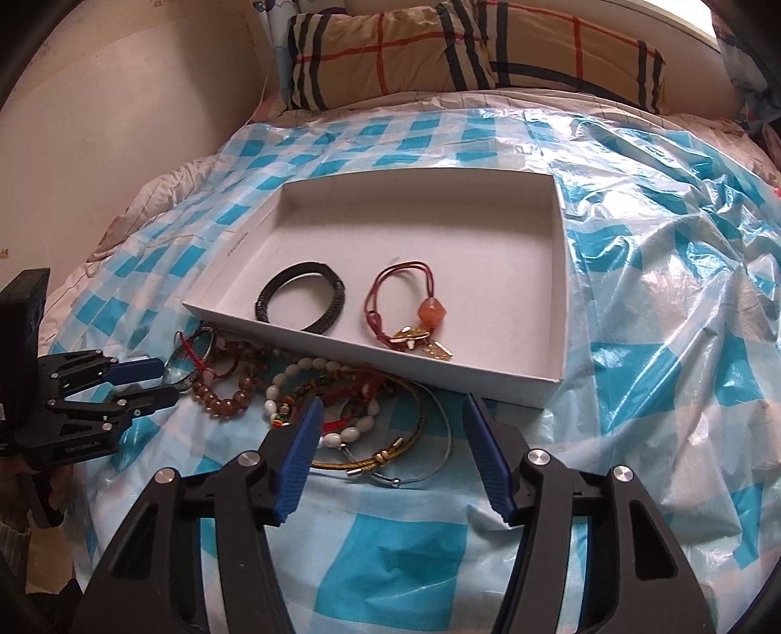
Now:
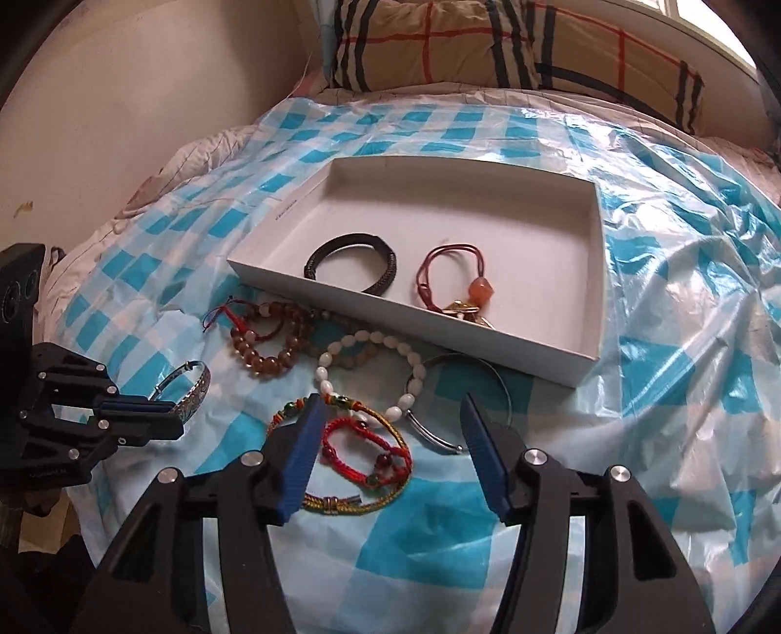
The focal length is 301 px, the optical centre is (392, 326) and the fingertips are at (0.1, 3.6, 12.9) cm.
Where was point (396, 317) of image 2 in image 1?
[343, 353]
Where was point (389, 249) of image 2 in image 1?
[336, 277]
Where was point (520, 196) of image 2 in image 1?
[475, 201]
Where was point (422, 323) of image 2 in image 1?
[370, 357]
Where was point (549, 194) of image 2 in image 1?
[507, 194]
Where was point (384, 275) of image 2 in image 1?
[331, 306]
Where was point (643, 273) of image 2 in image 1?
[613, 268]
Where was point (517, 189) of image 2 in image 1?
[472, 194]
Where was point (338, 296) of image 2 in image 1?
[285, 335]
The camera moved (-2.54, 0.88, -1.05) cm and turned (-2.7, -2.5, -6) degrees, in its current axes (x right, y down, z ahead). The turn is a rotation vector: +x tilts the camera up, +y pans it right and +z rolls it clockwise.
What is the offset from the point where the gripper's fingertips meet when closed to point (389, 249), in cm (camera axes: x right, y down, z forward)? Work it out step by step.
In image 1: (336, 277)
Lens distortion: small
Without the rotation = (336, 277) rotated by (2.7, 2.5, 6) degrees = (355, 258)
Disparity in x = 355 - 389 = -34 px
Pixels from centre = 355 - 392 = -37 px
Depth = (focal length * move right - pixels from centre * move ahead) / disparity = (301 * (-2.54) - (-37) * (-1.05)) / (-34) = (-764.54 - 38.85) / (-34) = -803.39 / (-34) = 23.6 cm
Right of the camera ≈ -0.3 cm
Down from the camera ≈ -6.2 cm
Offset = (right, down, depth) - fingertips = (-0.3, -6.2, 23.6) - (0.1, 3.6, 12.9) = (-0.4, -9.8, 10.7) cm
Between the fingers? no
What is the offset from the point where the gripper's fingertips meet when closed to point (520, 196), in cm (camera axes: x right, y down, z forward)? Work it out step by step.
In image 1: (475, 201)
Lens distortion: too large to triangulate
Depth ≈ 24.6 cm
Right of the camera ≈ 12.1 cm
Down from the camera ≈ -12.3 cm
Offset = (right, down, depth) - fingertips = (12.1, -12.3, 24.6) - (0.1, 3.6, 12.9) = (12.0, -15.9, 11.7) cm
Between the fingers? no
